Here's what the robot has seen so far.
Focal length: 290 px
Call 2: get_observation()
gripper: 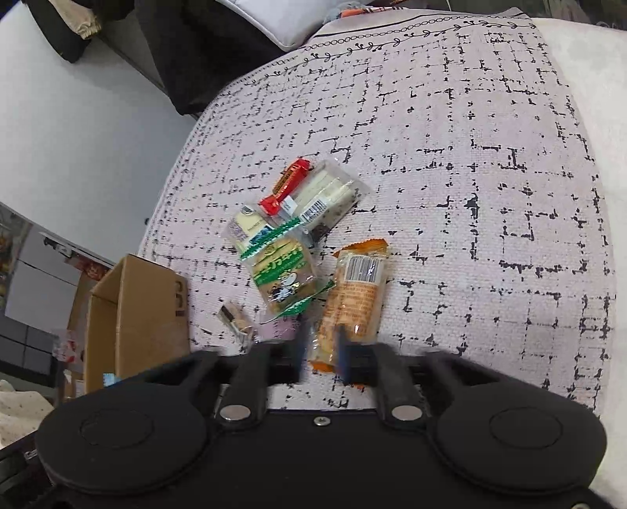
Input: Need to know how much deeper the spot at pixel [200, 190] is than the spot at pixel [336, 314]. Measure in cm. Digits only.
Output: 21.7
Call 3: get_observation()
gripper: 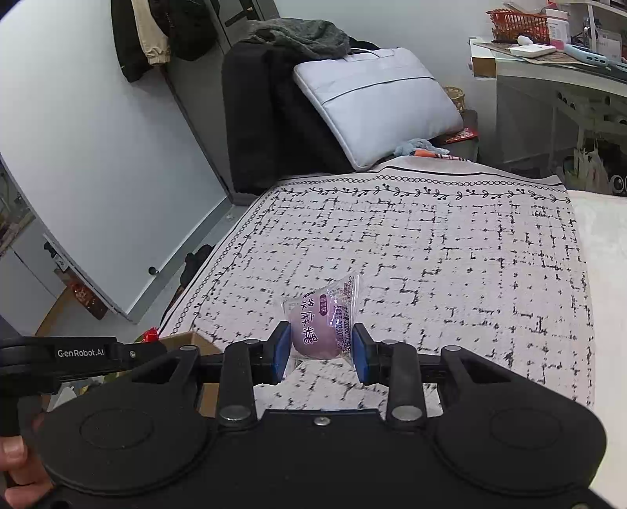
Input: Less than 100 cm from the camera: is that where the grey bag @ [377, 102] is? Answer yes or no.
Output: Yes
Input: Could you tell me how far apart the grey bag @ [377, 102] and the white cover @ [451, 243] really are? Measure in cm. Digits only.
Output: 36.2
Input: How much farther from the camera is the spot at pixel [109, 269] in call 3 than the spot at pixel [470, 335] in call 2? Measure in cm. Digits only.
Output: 94.3
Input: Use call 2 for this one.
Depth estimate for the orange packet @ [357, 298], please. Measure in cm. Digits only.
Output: 19.6
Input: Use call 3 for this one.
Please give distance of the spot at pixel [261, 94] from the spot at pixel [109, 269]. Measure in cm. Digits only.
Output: 112.1
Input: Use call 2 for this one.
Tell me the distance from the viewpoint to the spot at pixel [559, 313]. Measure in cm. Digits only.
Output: 14.2
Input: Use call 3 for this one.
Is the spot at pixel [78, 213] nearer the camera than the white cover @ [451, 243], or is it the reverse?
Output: white cover @ [451, 243]
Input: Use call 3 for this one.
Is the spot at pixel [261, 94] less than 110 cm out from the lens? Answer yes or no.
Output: Yes
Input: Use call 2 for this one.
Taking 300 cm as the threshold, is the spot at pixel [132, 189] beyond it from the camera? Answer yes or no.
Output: No
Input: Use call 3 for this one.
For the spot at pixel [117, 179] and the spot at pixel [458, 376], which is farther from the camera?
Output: spot at pixel [117, 179]
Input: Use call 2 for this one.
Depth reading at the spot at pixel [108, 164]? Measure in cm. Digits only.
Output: 107.6
